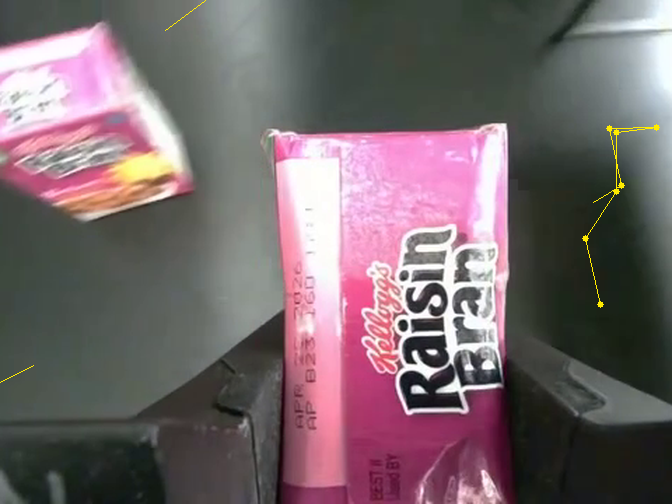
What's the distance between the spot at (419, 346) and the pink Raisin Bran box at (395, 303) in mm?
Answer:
9
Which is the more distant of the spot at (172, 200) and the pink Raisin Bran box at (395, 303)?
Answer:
spot at (172, 200)
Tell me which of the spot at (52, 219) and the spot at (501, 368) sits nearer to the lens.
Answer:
spot at (501, 368)
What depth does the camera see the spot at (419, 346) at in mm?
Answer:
80
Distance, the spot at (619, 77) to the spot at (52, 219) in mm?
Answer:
426
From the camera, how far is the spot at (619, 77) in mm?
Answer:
347
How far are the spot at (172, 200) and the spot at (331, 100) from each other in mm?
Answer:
133
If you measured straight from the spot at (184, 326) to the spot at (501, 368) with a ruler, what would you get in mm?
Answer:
260
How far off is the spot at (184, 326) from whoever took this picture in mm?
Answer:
302
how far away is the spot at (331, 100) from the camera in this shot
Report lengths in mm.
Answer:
335
